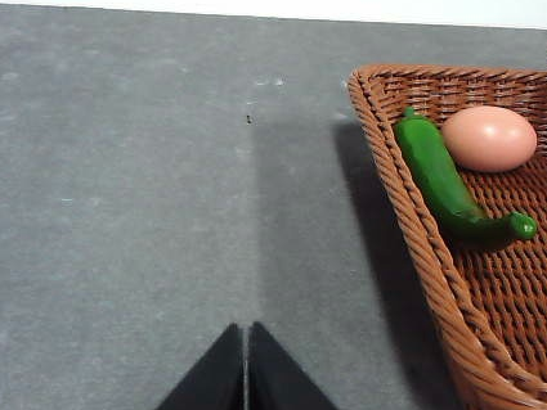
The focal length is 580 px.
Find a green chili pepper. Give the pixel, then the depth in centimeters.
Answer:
[449,187], 33.3 centimeters

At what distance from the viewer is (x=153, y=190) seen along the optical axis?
37.4cm

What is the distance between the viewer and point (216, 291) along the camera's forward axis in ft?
0.990

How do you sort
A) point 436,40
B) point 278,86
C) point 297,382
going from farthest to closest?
point 436,40 → point 278,86 → point 297,382

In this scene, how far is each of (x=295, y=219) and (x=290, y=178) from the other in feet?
0.156

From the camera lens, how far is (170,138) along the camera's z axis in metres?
0.434

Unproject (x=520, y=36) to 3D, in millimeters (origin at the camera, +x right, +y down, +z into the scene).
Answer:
(288, -197, 698)

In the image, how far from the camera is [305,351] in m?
0.273

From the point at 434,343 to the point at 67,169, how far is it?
0.835 feet

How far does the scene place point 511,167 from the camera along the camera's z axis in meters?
0.391

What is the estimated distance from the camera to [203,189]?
0.380m

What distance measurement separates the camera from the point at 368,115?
0.344 m

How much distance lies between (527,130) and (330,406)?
1.127 feet

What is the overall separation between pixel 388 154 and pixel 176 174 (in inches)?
6.01

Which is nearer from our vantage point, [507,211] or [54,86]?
[507,211]

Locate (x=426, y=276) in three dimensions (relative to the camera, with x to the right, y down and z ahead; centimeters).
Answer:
(5.9, 2.8, 23.0)

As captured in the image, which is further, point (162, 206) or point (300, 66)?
point (300, 66)

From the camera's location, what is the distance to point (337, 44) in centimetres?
63.8
